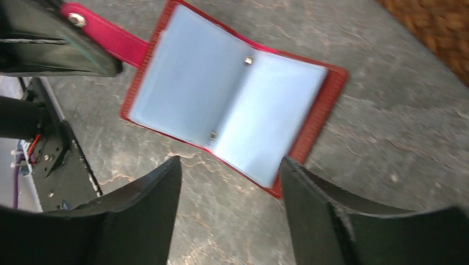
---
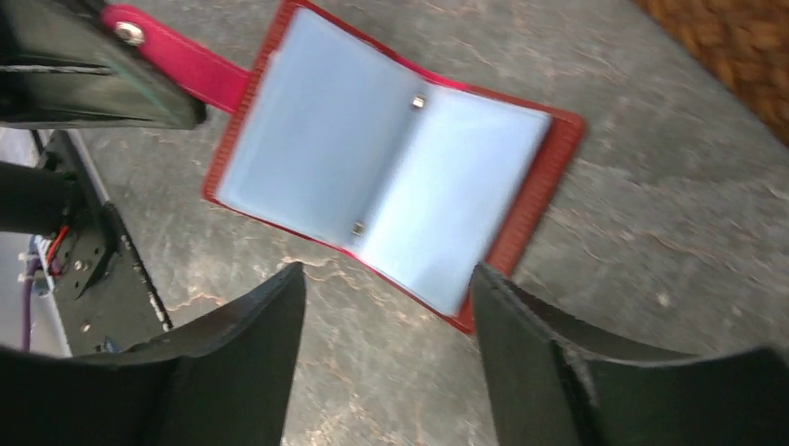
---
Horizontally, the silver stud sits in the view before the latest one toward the left.
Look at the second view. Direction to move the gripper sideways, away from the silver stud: right.
